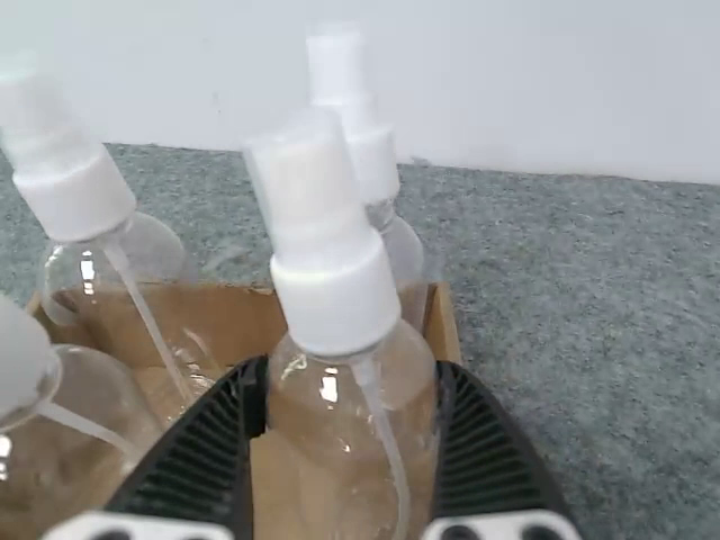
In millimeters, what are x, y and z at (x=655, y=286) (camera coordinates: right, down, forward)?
(159, 9, 285)

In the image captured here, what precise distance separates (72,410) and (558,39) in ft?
1.04

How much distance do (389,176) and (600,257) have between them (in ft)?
0.71

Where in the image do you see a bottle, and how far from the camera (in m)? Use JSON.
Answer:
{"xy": [326, 270], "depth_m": 0.094}

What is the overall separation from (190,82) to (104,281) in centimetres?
25.5

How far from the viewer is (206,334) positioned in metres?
0.21

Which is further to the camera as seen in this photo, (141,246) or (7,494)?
(141,246)

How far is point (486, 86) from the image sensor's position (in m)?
0.33

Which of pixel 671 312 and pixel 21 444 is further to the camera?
pixel 671 312

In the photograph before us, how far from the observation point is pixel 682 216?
334 millimetres

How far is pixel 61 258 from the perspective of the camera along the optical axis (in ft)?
0.45

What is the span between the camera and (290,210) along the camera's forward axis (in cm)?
8.7

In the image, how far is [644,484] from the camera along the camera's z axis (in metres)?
0.20

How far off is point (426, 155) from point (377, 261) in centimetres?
28.7

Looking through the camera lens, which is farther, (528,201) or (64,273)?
(528,201)

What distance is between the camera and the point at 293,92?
0.35 m

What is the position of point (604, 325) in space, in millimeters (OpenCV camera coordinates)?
(120, 28, 261)

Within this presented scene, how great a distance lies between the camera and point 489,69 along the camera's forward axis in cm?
32.5
